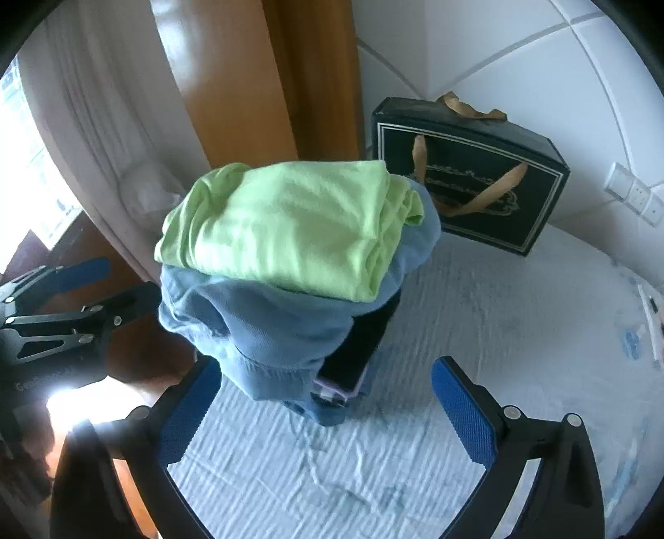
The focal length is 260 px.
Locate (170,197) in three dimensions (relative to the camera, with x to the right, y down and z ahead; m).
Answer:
(-0.548, -0.253, 0.729)

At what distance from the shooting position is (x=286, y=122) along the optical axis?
0.461 metres

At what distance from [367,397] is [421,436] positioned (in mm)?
82

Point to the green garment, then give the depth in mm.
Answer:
(286,232), 182 mm

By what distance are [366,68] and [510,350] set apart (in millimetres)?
583

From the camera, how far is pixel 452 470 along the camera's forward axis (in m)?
0.199

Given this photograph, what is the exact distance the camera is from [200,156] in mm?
766

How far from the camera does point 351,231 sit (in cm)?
18.3

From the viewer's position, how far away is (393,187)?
0.205 metres

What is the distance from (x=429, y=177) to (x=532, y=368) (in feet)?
0.992

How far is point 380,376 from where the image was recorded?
0.932ft

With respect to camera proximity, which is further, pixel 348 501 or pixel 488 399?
pixel 348 501

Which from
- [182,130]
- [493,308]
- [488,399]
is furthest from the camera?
[182,130]

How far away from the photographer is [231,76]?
392 millimetres

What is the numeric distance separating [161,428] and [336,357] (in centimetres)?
15.4

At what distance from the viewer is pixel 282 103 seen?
0.425 metres

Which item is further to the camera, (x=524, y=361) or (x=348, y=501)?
(x=524, y=361)

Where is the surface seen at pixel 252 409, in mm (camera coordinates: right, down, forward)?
(-98, 173, 275)
